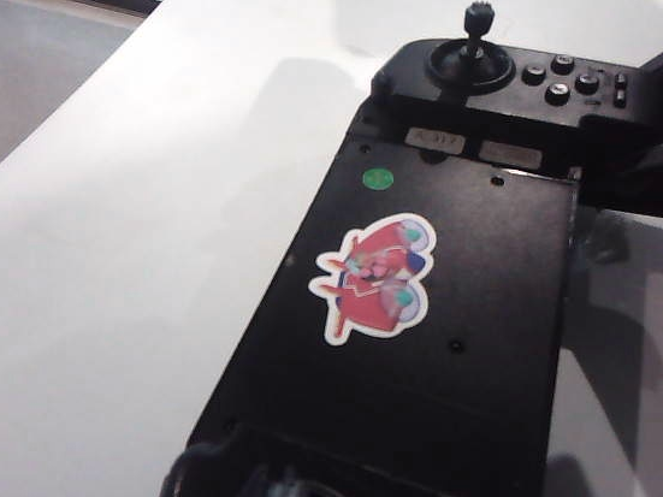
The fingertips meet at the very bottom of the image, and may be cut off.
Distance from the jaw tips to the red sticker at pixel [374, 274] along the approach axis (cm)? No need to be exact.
7 centimeters
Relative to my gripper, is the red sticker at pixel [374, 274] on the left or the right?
Right
